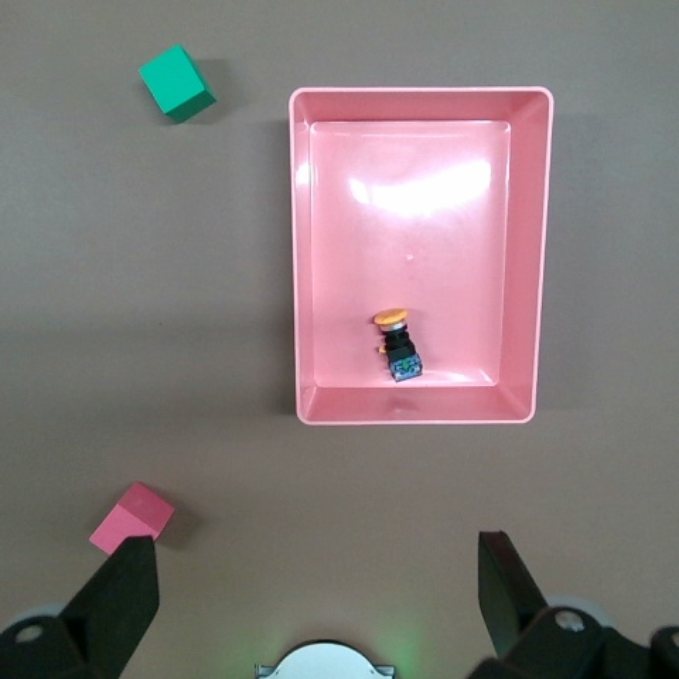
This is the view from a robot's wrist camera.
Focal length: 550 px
The tray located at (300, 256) lies ahead of the gripper tips, along the gripper axis, by 40.1 centimetres.
Measured against the claw, the tray lies left.
